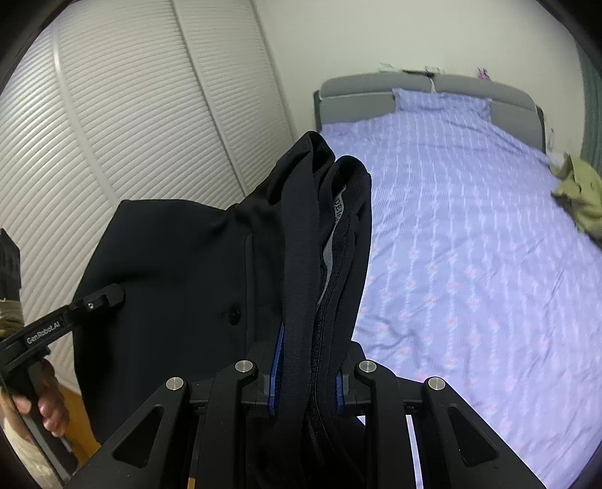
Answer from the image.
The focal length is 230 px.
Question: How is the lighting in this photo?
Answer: The room is evenly and fairly brightly lit, though the dark corners of the frame are shaded.

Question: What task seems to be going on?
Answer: Handling or folding clothing

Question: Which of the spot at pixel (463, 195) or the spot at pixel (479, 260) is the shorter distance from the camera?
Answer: spot at pixel (479, 260)

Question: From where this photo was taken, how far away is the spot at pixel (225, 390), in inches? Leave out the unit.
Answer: 2.5

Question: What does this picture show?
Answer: A gripper holds up a black garment in a bedroom, with a bed covered in lavender-blue patterned bedding and a white slatted wardrobe behind it.

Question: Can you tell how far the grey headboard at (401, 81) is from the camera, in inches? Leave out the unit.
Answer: 46.7

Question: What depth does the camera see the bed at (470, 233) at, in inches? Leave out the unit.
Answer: 19.7

